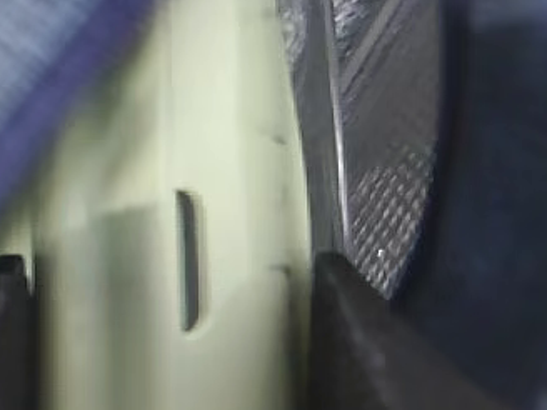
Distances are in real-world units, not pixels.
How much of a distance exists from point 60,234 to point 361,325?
0.037 metres

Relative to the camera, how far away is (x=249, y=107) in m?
0.100

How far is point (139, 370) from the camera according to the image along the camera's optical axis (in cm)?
9.6

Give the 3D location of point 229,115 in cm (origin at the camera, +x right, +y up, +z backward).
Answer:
(-0.5, 1.1, -9.8)

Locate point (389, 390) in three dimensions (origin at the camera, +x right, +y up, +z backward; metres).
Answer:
(0.011, -0.018, -0.085)

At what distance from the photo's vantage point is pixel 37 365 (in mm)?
106

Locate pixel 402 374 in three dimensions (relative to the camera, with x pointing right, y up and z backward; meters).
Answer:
(0.013, -0.017, -0.089)

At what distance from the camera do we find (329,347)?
102 mm

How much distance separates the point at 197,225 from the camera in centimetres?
9.6

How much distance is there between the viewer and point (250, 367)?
10.1cm

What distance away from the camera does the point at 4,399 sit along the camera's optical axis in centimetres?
9.3

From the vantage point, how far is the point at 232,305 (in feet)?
0.324

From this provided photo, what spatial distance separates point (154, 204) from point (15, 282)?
0.024 m

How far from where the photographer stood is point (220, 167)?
0.097m

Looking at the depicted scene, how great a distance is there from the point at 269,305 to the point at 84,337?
23 millimetres
